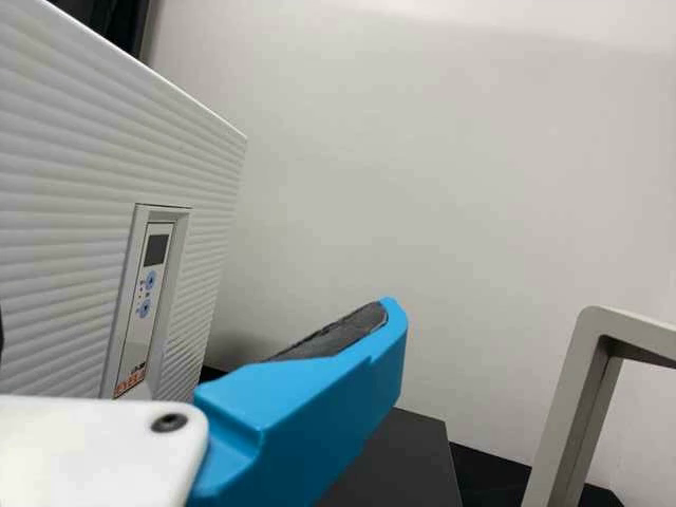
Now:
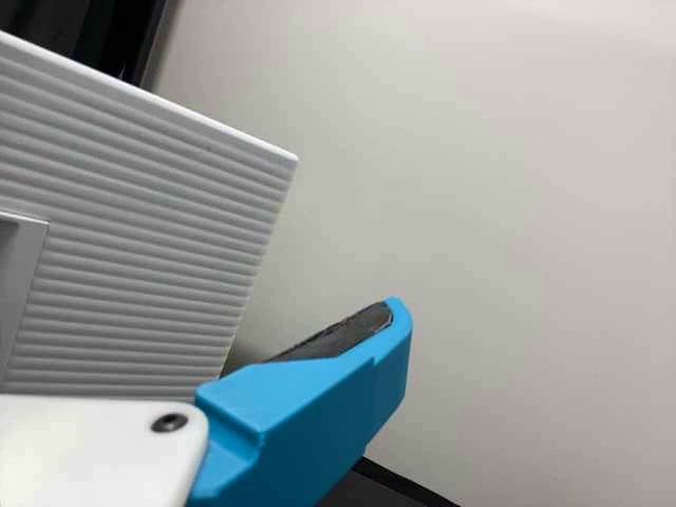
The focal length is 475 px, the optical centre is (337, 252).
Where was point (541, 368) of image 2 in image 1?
[497, 308]
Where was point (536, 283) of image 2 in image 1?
[480, 237]
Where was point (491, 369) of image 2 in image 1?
[456, 316]
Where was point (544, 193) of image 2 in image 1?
[473, 160]
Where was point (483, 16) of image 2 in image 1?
[399, 23]
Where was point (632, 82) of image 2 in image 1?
[529, 57]
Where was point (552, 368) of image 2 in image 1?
[506, 306]
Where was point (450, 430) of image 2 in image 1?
[430, 376]
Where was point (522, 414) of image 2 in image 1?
[488, 351]
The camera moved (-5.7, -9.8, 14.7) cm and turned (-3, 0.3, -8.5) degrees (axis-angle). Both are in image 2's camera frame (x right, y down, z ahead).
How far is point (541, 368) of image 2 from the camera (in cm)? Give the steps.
Same point in image 1: (497, 308)
Lens distortion: small
With the camera's turn undone = (497, 308) rotated by (3, -0.3, 8.5) degrees = (485, 306)
Shift in y = 306 - 368 = -62 px
Pixels from centre = 306 - 252 = 54 px
Depth = (focal length * move down - pixels from centre * move ahead) / shift = (475 * (-9.8) - 54 * 14.7) / (-62) = (-4655 - 793.8) / (-62) = -5448.8 / (-62) = 87.9 cm
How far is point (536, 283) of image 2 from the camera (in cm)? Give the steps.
Same point in image 1: (480, 237)
Lens distortion: small
With the camera's turn undone = (480, 237) rotated by (3, -0.3, 8.5) degrees = (480, 233)
Shift in x = 480 - 536 = -56 px
Pixels from centre = 480 - 337 = 143 px
Depth = (focal length * move right - pixels from centre * move ahead) / shift = (475 * (-5.7) - 143 * 14.7) / (-56) = (-2707.5 - 2102.1) / (-56) = -4809.6 / (-56) = 85.9 cm
